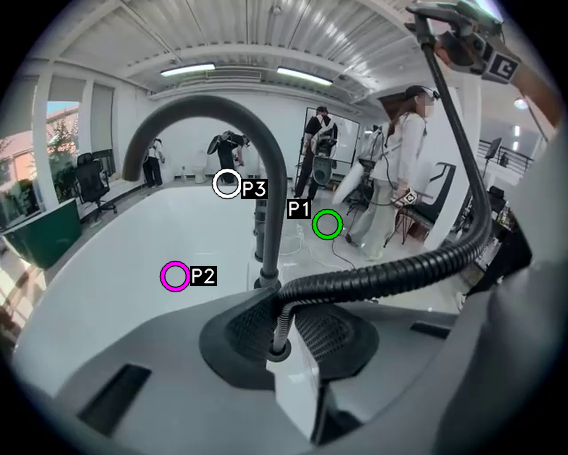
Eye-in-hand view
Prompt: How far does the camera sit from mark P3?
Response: It's 10.1 feet away.

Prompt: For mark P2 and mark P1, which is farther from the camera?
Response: Mark P1 is further away.

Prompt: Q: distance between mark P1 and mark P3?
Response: Roughly 8.4 feet.

